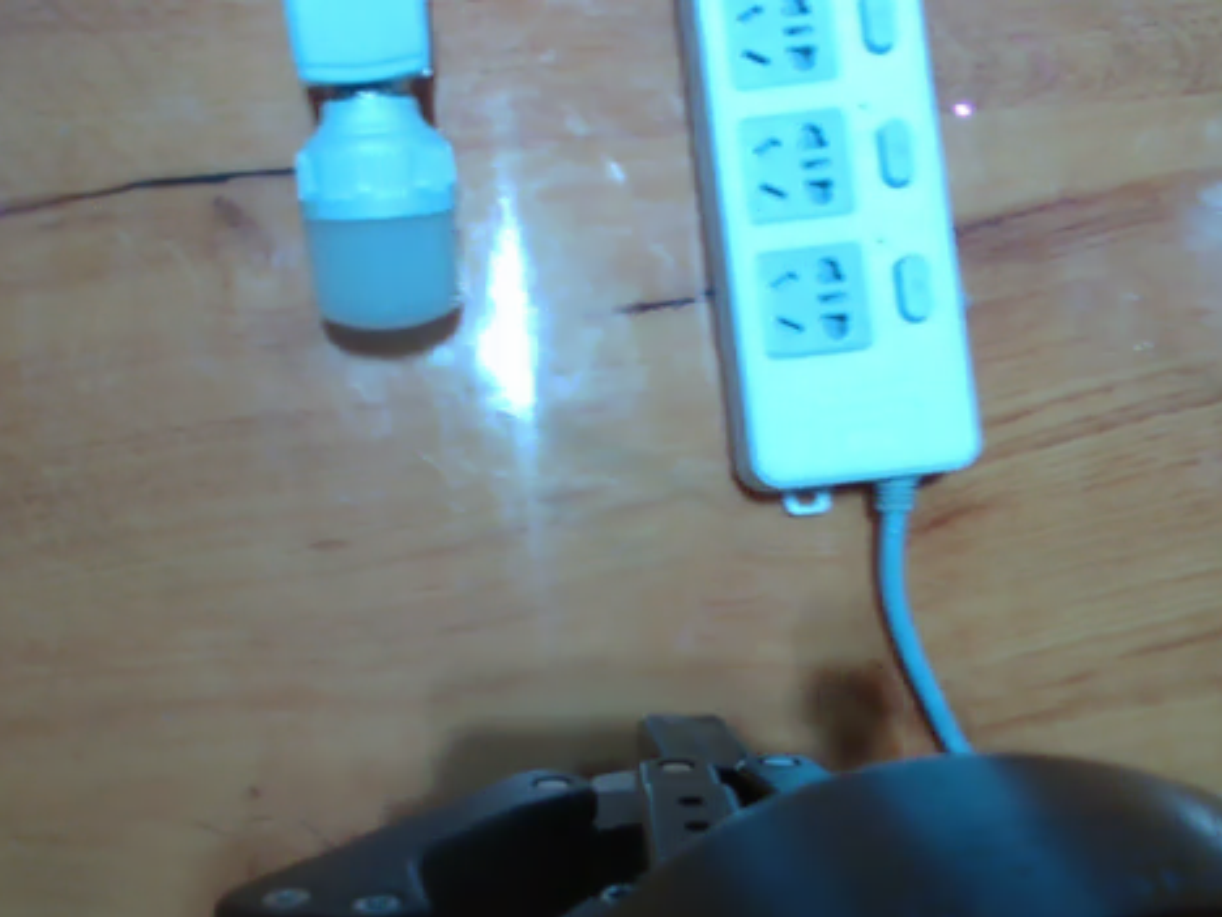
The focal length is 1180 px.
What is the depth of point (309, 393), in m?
0.401
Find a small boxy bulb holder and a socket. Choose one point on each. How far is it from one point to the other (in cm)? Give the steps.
Small boxy bulb holder: at (374, 160), depth ≈ 34.7 cm
Socket: at (797, 160), depth ≈ 36.9 cm
Difference across the image ≈ 13.0 cm
Depth difference = 36.9 - 34.7 = 2.2 cm
Total distance = √(difference across the image² + depth difference²) = √(13.0² + 2.2²) = 13.2 cm
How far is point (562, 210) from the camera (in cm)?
40.1
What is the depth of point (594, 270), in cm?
40.1
